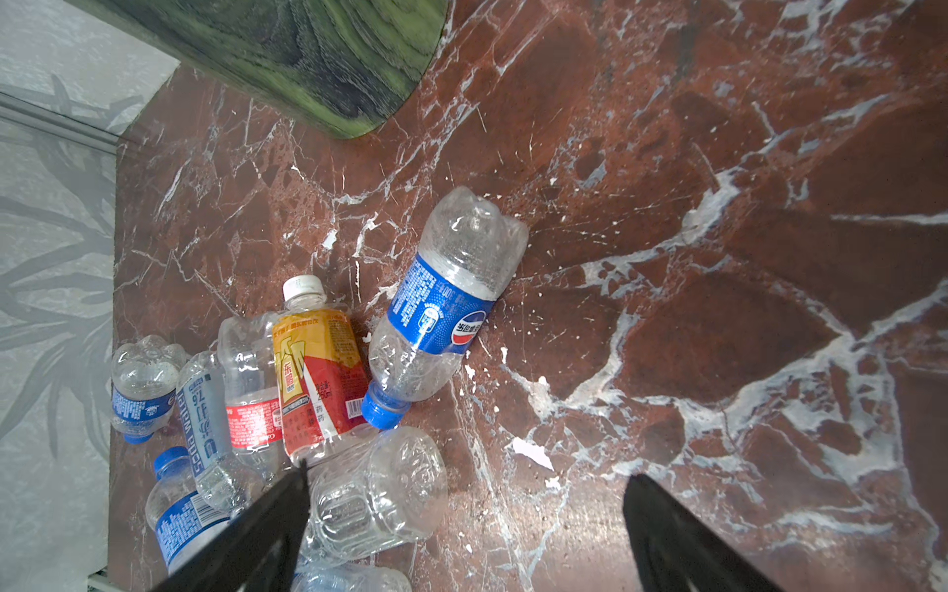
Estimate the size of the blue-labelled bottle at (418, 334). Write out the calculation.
Real size ≈ 15.7 cm
Edge pixels: (367, 420), (495, 205)
Size in pixels = √((495 − 367)² + (420 − 205)²) = 250 px
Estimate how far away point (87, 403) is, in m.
0.580
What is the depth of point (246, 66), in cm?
21.8
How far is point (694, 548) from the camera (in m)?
0.066
